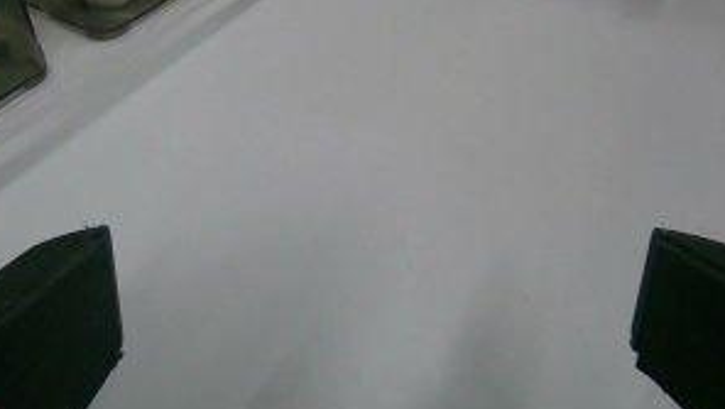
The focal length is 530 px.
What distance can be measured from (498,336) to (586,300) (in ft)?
0.102

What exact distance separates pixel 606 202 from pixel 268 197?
113 mm

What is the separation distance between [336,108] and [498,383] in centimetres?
11.1

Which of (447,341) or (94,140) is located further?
(94,140)

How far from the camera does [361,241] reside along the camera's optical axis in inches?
6.33

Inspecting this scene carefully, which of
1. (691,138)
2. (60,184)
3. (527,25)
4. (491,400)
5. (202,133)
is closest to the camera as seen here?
(491,400)

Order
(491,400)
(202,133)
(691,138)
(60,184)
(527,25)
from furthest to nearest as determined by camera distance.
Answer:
(527,25) > (691,138) > (202,133) > (60,184) > (491,400)

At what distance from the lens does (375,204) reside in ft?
0.560

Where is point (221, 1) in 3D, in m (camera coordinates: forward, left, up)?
(0.239, 0.065, 0.093)

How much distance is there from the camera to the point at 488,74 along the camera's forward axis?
223 millimetres

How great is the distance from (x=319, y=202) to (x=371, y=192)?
0.057 feet

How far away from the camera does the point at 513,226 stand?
0.563 feet

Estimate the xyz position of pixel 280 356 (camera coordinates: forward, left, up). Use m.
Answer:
(0.134, 0.021, -0.039)

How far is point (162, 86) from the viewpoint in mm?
196

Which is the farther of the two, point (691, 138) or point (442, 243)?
point (691, 138)

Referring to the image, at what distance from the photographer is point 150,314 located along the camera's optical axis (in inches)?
5.39

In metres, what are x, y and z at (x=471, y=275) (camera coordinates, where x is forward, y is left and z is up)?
(0.158, -0.032, -0.021)

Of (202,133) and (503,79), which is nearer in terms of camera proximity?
(202,133)

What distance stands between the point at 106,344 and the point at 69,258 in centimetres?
1.7

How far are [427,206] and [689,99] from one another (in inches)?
5.26

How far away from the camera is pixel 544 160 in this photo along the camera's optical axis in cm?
19.3

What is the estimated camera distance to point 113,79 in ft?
0.646

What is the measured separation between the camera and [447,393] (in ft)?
0.435
